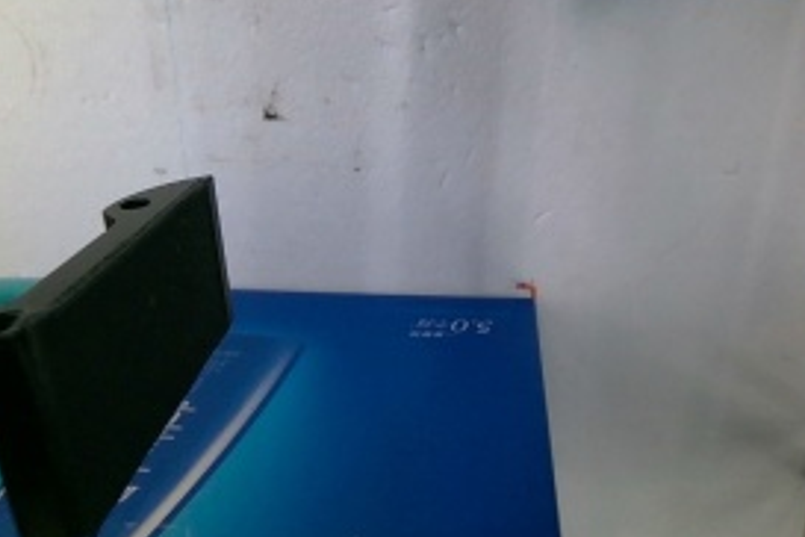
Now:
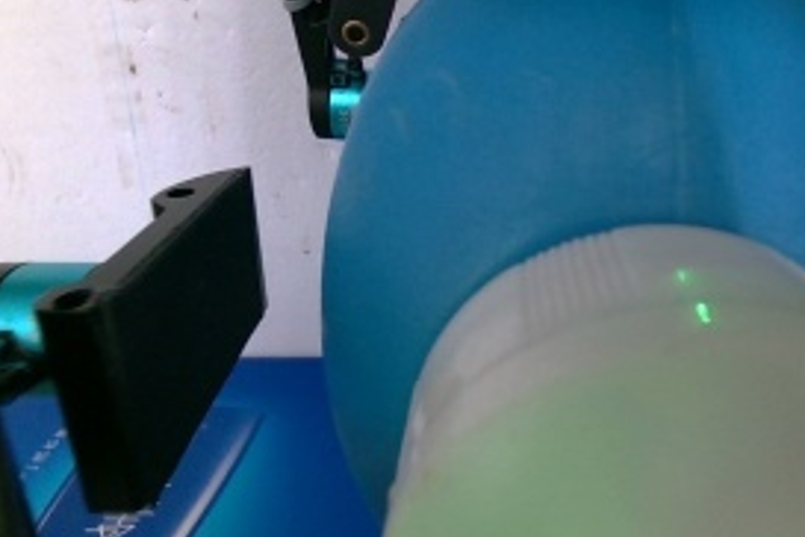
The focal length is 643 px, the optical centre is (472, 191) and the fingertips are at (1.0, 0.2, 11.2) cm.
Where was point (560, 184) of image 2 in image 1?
out of view
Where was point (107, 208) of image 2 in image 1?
[136, 112]
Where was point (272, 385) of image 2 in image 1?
[311, 318]
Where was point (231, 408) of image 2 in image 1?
[265, 337]
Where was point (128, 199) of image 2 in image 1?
[161, 101]
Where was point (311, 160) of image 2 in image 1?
[367, 60]
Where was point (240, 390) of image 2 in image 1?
[274, 322]
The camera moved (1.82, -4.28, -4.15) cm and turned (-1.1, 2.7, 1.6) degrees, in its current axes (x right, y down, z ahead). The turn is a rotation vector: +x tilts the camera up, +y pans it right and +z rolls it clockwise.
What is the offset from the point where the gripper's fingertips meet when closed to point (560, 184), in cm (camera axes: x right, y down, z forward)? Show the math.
In image 1: out of view, so can't triangulate
Estimated depth ≈ 6.3 cm
Right of the camera = (x - centre x) * depth / focal length = (560 - 472) * 6.3 / 643 = 0.9 cm
Down from the camera = (y - centre y) * depth / focal length = (184 - 191) * 6.3 / 643 = -0.1 cm
Offset = (right, down, depth) - fingertips = (0.9, -0.1, 6.3) - (1.0, 0.2, 11.2) = (-0.1, -0.3, -4.9) cm
Would closing now pinch that exact spot? maybe
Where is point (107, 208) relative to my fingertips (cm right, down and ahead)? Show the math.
In image 1: (136, 112)
Lens distortion: small
Without the rotation = (136, 112) rotated by (1.1, -2.7, -1.6) degrees = (93, 107)
Disparity in y = 107 - 208 = -101 px
Pixels from centre = 107 - 191 = -84 px
Depth = (focal length * move down - pixels from centre * move ahead) / disparity = (643 * (-4.28) - (-84) * (-4.15)) / (-101) = (-2752.04 - 348.6) / (-101) = -3100.64 / (-101) = 30.7 cm
Right of the camera ≈ -17.6 cm
Down from the camera ≈ 0.8 cm
Offset = (right, down, depth) - fingertips = (-17.6, 0.8, 30.7) - (1.0, 0.2, 11.2) = (-18.6, 0.6, 19.5) cm
Would closing now pinch that exact spot? no
